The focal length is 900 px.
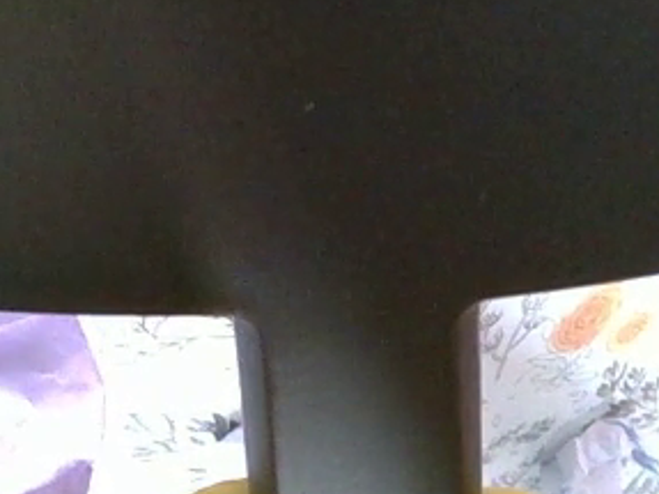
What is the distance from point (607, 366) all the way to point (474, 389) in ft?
1.19

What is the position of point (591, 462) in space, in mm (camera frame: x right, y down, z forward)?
(125, 103, 429)

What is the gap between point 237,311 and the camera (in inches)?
2.56

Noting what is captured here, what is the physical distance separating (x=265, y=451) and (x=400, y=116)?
0.094ft

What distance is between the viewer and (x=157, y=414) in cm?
26.6

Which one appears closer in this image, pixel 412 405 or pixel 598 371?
pixel 412 405

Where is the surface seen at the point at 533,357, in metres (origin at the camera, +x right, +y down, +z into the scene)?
(0.084, 0.045, 0.366)

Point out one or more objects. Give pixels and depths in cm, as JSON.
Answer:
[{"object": "dark handle", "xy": [347, 453], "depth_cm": 6.9}]

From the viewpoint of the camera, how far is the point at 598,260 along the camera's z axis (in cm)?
6.3

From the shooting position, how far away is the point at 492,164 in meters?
0.06

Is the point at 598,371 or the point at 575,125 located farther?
the point at 598,371

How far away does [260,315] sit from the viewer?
0.213ft

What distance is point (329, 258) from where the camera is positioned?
0.207ft

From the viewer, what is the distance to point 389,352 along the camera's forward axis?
0.07 metres

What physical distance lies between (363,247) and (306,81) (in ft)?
0.04

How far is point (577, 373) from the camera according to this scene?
1.310 ft
